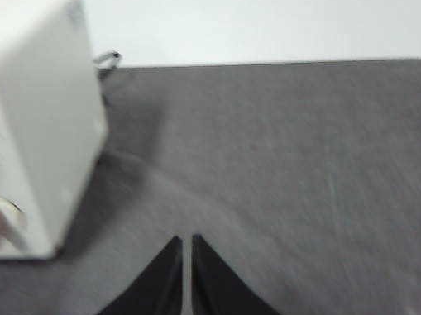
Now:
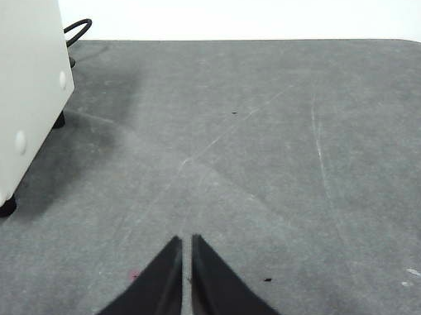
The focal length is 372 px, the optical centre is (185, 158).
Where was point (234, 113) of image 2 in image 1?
[253, 147]
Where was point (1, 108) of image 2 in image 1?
[50, 172]
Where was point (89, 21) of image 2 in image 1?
[118, 55]
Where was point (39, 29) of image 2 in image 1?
[77, 91]
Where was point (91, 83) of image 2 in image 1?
[120, 117]
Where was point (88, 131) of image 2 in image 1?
[120, 170]
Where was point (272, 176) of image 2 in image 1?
[286, 216]
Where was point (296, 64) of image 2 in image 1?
[313, 91]
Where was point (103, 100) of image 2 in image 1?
[132, 135]
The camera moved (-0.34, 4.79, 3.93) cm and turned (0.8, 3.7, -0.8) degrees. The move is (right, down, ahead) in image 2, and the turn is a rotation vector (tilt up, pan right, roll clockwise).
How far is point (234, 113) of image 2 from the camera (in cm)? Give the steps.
Same point in image 1: (253, 147)
Lens distortion: small
Corrected for the turn = (253, 147) rotated by (-0.8, -3.7, 0.8) degrees = (229, 153)
Disparity in y = 153 - 113 = 40 px
Pixels from centre = 153 - 158 = -5 px
Depth = (focal length * move down - pixels from centre * move ahead) / disparity = (372 * 4.79 - (-5) * 3.93) / 40 = (1781.88 - (-19.65)) / 40 = 1801.53 / 40 = 45.0 cm
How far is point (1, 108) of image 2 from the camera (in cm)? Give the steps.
Same point in image 1: (50, 172)
Lens distortion: small
Corrected for the turn = (50, 172) rotated by (-0.8, -3.7, 0.8) degrees = (22, 176)
Disparity in y = 176 - 108 = 68 px
Pixels from centre = 176 - 158 = 18 px
Depth = (focal length * move down - pixels from centre * move ahead) / disparity = (372 * 4.79 - 18 * 3.93) / 68 = (1781.88 - 70.74) / 68 = 1711.14 / 68 = 25.2 cm
